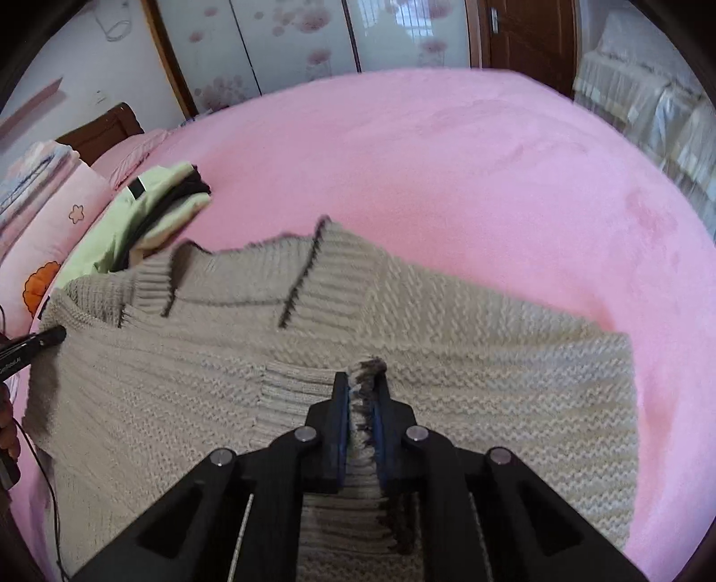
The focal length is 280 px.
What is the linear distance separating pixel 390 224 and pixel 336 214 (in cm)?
5.0

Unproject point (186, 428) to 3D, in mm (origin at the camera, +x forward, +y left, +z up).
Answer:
(129, 105, -72)

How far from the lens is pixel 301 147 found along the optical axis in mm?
353

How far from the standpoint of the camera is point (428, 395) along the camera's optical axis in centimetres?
12.2

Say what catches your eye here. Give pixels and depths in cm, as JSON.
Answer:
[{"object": "dark-trimmed ribbed sleeve cuff", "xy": [365, 381], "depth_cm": 11.7}, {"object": "collar", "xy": [251, 281], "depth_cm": 18.3}, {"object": "pink bed", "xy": [470, 178], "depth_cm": 22.7}]

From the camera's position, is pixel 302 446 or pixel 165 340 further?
pixel 165 340

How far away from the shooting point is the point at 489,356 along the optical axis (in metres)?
0.123

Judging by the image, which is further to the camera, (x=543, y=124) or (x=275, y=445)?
(x=543, y=124)

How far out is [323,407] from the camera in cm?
9.7

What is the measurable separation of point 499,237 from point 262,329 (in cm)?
17.6

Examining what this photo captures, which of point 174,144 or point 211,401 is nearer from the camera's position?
point 211,401

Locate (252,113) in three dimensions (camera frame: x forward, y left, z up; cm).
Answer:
(65.9, 34.3, 61.8)

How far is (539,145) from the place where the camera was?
260mm

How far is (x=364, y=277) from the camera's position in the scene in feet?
0.532

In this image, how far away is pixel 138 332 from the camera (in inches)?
7.10

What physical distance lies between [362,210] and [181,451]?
22.4cm

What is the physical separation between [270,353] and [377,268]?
80 millimetres

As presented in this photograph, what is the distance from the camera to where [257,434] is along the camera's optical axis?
0.123 metres
